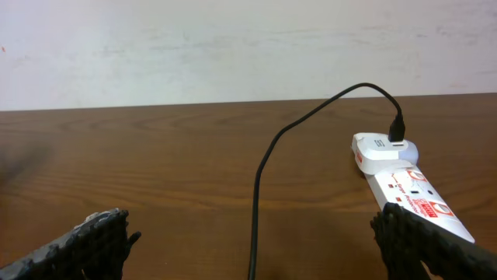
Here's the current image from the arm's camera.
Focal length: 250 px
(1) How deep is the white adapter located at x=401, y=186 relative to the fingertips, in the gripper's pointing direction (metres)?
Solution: 0.175 m
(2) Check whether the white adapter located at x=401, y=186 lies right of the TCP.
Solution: yep
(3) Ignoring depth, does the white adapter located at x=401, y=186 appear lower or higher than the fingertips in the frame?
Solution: higher
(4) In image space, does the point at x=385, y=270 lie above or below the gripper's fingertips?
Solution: below
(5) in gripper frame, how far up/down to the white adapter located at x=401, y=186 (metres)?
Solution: down by 0.102 m
